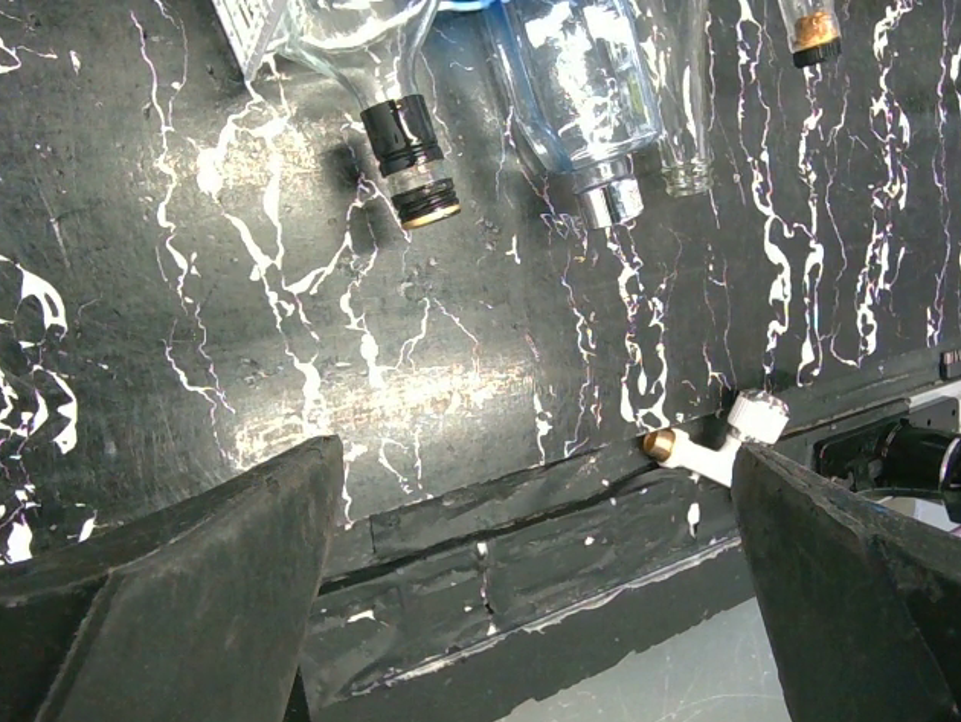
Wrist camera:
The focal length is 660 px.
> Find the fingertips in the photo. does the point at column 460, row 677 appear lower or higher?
lower
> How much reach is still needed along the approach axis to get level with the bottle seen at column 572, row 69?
8.8 inches
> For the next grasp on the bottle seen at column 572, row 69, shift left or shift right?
right
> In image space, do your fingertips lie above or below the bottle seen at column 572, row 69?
below
